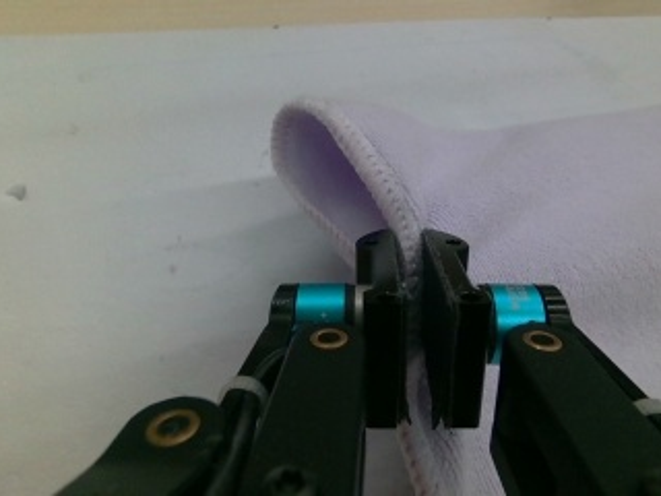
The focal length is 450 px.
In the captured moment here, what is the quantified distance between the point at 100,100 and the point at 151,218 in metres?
0.066

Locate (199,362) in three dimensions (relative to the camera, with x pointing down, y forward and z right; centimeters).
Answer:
(3.3, 13.0, -3.7)

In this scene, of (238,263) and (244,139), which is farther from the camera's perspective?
(244,139)

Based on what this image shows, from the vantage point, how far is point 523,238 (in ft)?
0.546

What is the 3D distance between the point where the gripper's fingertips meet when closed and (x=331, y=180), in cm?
4.7

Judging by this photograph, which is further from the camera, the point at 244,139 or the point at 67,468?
the point at 244,139

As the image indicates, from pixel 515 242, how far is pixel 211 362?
0.375ft

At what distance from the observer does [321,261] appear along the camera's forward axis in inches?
6.19

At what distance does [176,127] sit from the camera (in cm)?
18.5

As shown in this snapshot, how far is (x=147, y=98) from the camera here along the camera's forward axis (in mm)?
193

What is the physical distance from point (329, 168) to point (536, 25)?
0.810 feet

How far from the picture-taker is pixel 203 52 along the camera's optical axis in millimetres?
218

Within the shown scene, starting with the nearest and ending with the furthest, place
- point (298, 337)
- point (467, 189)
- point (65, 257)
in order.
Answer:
point (298, 337)
point (65, 257)
point (467, 189)

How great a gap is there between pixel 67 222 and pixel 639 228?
0.705ft

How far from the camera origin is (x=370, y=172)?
0.362ft

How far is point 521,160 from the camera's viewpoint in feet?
0.627

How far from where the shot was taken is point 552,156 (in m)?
0.196

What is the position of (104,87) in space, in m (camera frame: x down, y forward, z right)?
(-0.066, 0.192, -0.093)

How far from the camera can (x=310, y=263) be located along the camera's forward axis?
15.6 cm

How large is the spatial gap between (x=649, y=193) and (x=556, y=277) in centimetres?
7.9

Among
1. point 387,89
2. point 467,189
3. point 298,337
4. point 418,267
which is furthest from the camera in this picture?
point 387,89

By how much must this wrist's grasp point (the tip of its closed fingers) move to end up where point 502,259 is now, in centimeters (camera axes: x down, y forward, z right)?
(-0.3, 4.7, 4.5)

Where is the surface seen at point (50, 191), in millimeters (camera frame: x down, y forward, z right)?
(-19, 158, -94)

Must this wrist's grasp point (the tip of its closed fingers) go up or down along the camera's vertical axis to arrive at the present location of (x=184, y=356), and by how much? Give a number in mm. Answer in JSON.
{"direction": "down", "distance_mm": 23}

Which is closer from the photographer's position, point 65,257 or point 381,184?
point 381,184

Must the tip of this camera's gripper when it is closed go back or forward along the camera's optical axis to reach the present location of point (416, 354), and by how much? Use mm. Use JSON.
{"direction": "back", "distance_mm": 19}

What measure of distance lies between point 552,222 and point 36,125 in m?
0.201
